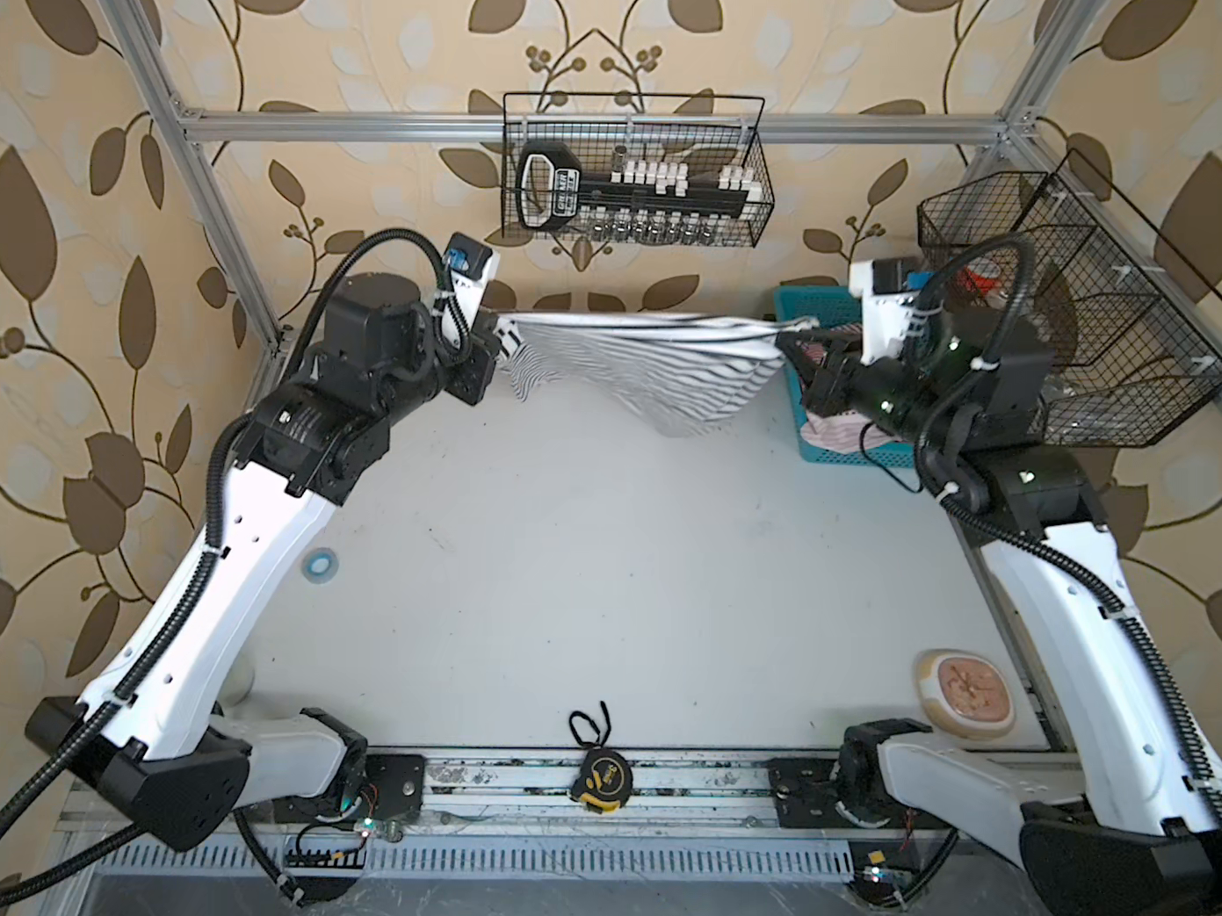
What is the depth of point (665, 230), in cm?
89.5
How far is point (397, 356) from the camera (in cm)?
48.0
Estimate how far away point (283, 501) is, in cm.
42.5
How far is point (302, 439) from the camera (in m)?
0.44
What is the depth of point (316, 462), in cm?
42.9
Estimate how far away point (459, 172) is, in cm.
100.1
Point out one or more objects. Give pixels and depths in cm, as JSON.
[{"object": "aluminium frame back bar", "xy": [180, 128], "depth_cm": 92.8}]
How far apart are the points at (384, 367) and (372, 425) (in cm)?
4.3
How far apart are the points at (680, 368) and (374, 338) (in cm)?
39.4
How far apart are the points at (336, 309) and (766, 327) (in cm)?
42.8
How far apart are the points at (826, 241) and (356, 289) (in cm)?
91.4
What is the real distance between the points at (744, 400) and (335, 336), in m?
0.53
